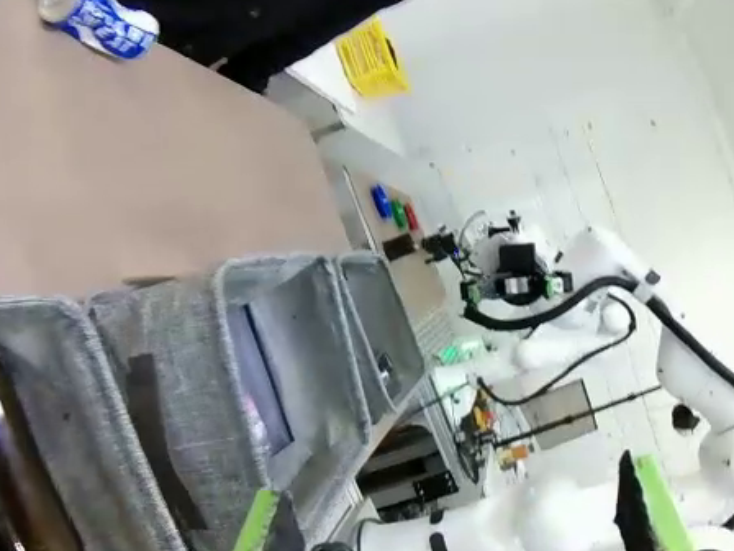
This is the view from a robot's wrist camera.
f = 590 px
**Question:** Does pixel 528,64 sit beyond the 6 meters mark from the camera? Reply YES or NO.
**Answer:** NO

**Question:** Does pixel 444,200 sit beyond the 2 meters mark from the camera? Reply YES or NO.
**Answer:** YES

**Question:** Does pixel 697,104 sit beyond the 1 meter mark from the camera? Reply YES or NO.
**Answer:** YES

**Question:** Does pixel 720,289 sit beyond the 2 meters mark from the camera? Reply YES or NO.
**Answer:** YES

**Question:** Does pixel 108,154 sit beyond the 1 meter mark from the camera? Reply YES or NO.
**Answer:** NO

**Question:** Does pixel 602,191 sit beyond the 6.2 meters mark from the camera? Reply YES or NO.
**Answer:** NO

**Question:** How far away does pixel 310,143 sit from the point where this was shot? Tell me briefly.
**Answer:** Depth: 1.14 meters.

